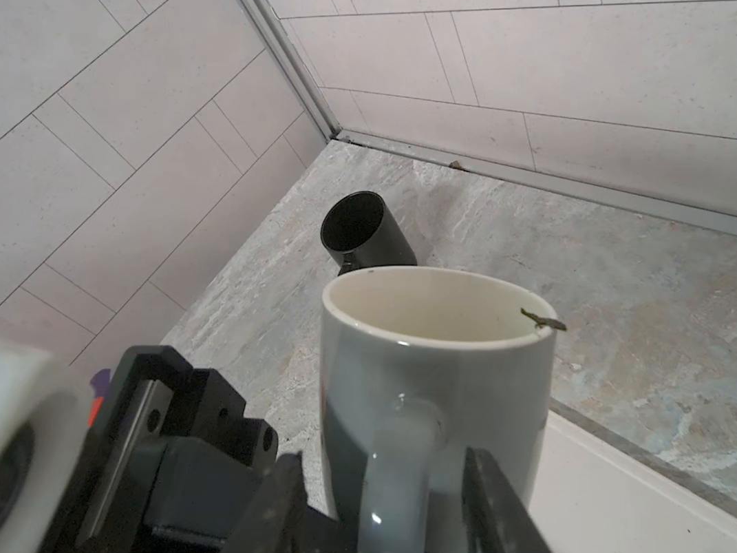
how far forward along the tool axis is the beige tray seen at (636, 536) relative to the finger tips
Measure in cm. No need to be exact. Roughly 13 cm
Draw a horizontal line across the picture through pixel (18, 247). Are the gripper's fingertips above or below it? Below
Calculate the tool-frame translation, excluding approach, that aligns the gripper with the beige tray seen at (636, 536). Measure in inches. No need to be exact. Right by 7 in, down by 10 in
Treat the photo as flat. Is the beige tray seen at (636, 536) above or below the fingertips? Below
